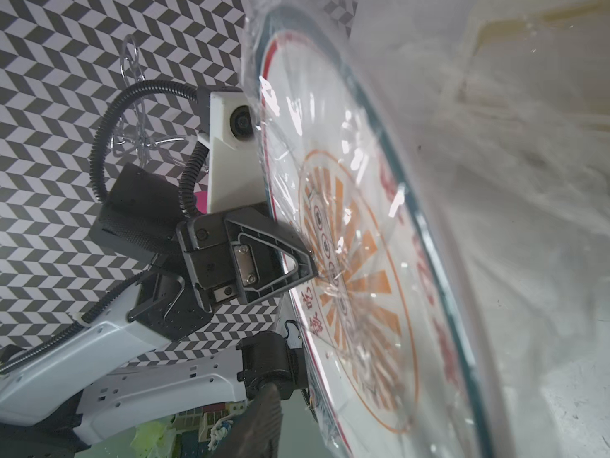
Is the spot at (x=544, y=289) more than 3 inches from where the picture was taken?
Yes
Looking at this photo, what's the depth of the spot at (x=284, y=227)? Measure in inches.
Roughly 7.0 inches.
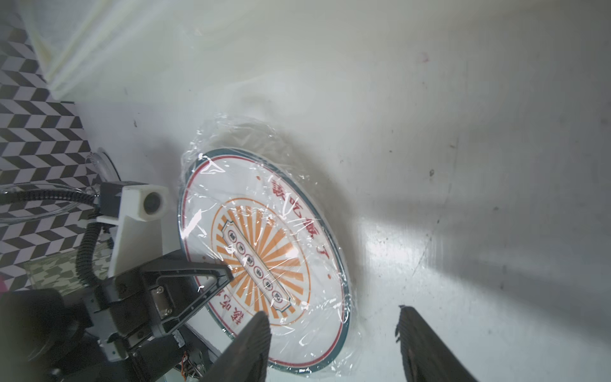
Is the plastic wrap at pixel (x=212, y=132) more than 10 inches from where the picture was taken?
No
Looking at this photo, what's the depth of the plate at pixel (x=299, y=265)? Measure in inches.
Roughly 6.1 inches.
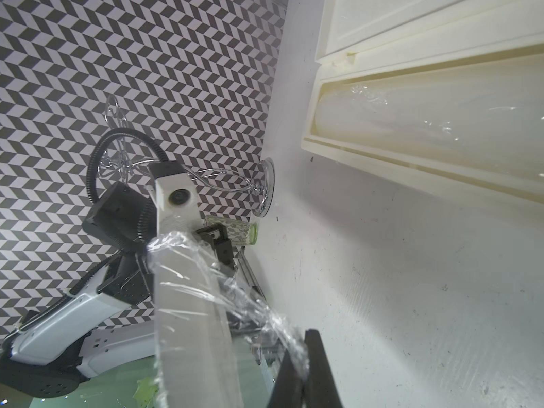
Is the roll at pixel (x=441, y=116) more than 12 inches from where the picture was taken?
No
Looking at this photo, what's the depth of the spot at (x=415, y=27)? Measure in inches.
Roughly 5.8 inches.
